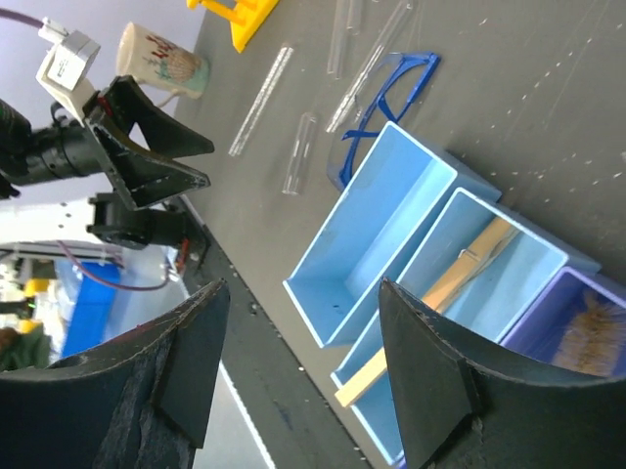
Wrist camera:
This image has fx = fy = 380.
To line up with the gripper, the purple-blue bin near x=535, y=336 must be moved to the left in this image.
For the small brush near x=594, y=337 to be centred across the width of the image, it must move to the left.
